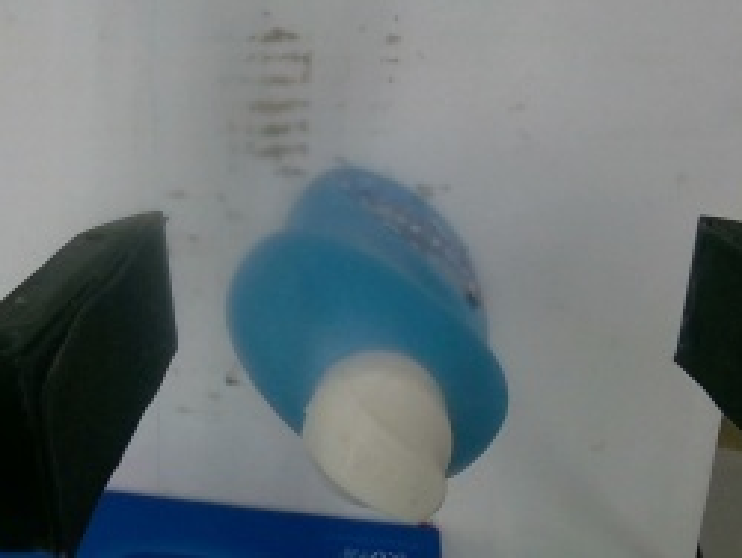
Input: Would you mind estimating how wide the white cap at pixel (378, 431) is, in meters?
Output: About 0.032 meters
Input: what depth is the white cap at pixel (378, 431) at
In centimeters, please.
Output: About 13.5 centimeters
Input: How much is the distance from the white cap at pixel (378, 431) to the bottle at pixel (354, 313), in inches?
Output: About 1.4 inches
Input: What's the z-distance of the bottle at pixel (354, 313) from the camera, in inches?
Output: About 6.4 inches
